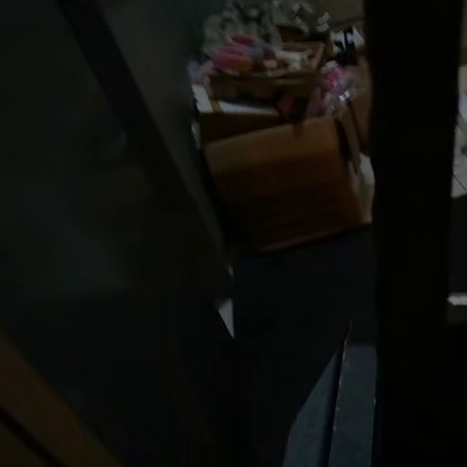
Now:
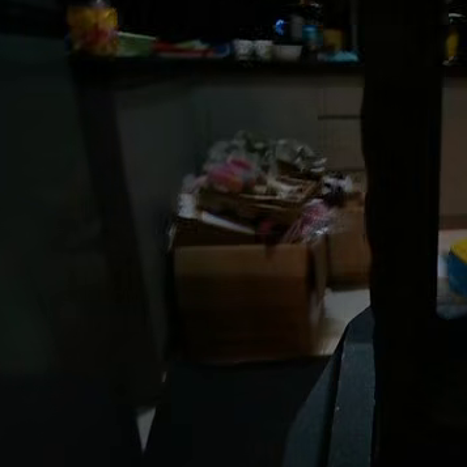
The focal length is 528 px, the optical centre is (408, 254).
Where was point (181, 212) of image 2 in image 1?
[198, 107]
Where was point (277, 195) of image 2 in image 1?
[290, 67]
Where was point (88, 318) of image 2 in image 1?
[151, 236]
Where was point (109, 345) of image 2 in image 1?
[177, 256]
